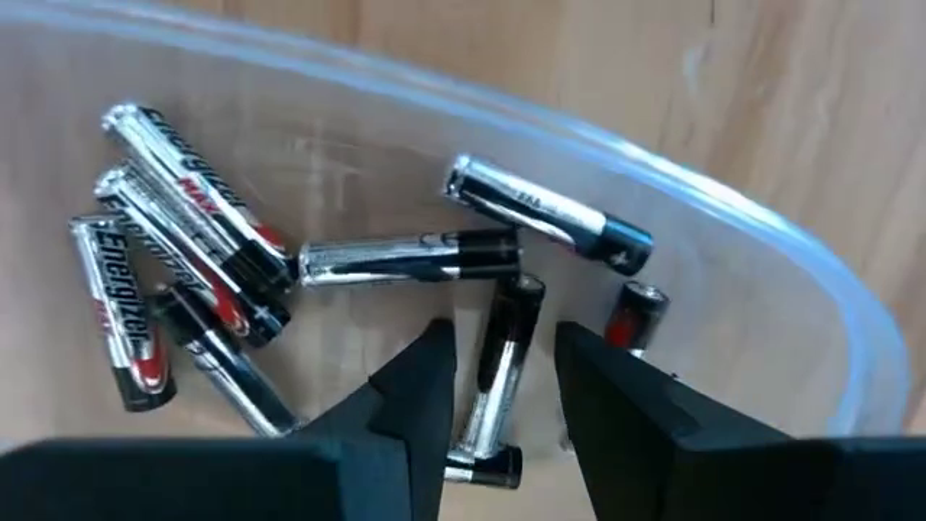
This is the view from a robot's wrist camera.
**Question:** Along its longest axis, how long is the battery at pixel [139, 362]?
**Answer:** 4.2 centimeters.

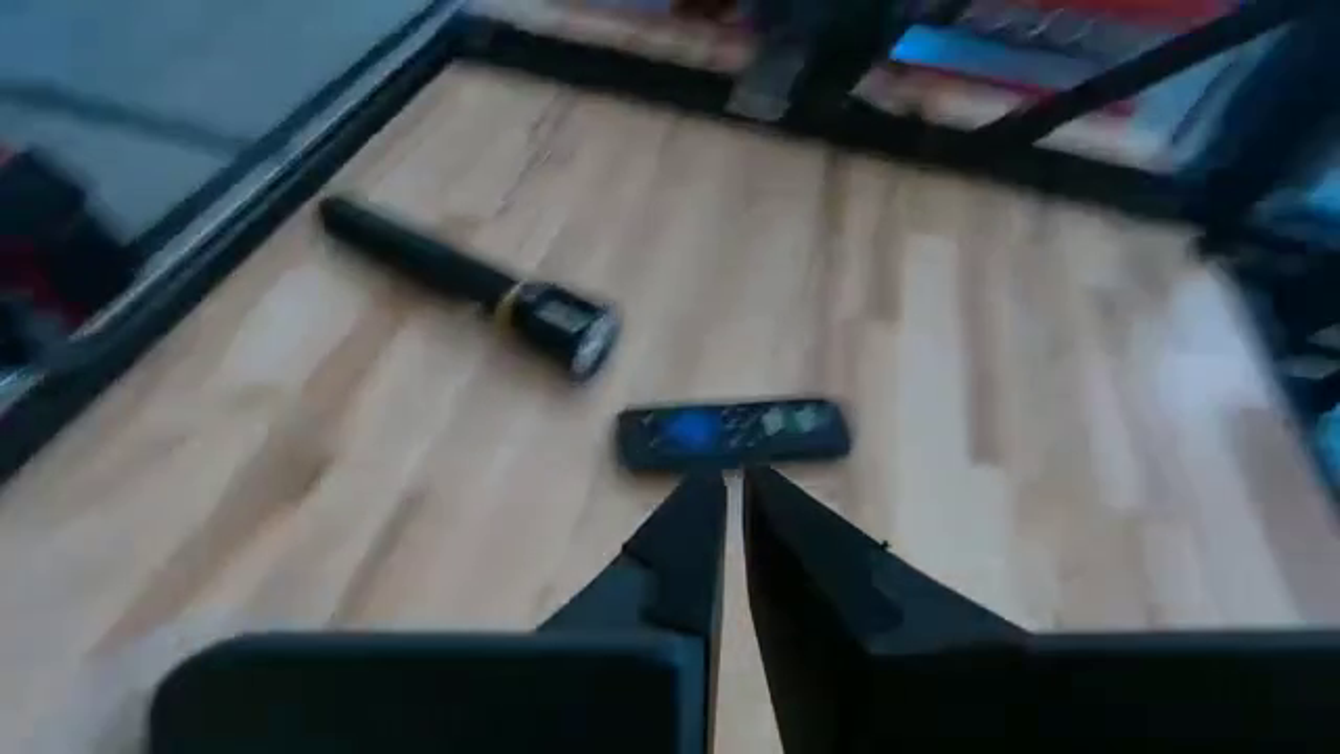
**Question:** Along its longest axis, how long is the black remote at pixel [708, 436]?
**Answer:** 13.5 centimeters.

